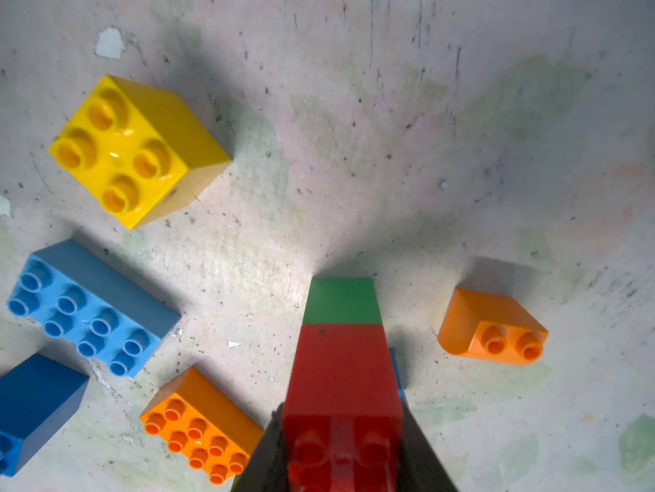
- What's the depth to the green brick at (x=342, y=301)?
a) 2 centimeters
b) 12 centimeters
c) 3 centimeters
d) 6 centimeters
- b) 12 centimeters
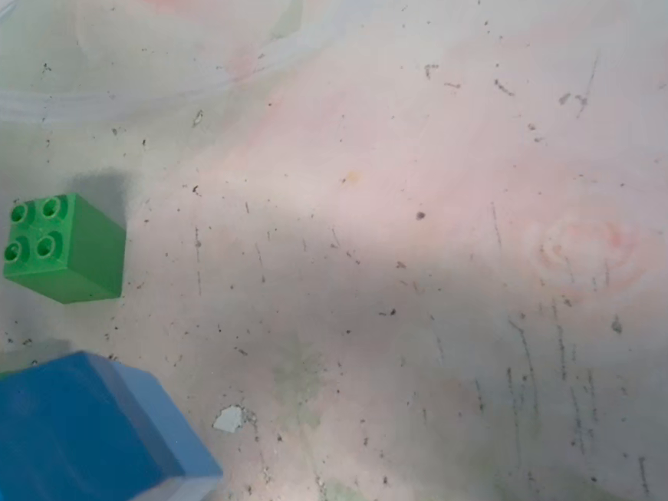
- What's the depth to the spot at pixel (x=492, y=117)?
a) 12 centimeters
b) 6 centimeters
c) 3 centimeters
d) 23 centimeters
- d) 23 centimeters
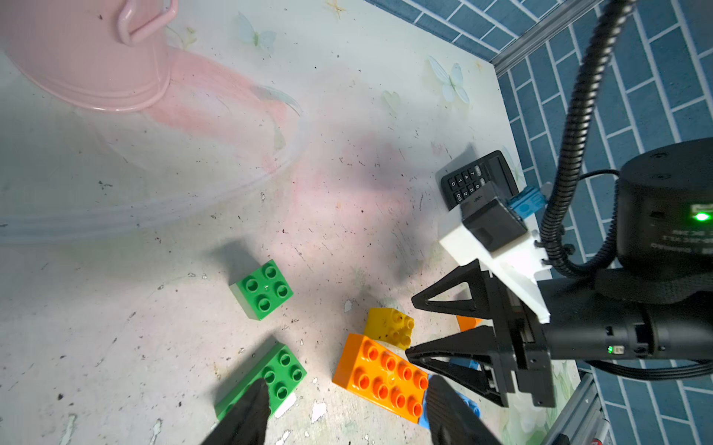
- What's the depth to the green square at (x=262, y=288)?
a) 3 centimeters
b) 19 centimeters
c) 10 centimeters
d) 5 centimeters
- b) 19 centimeters
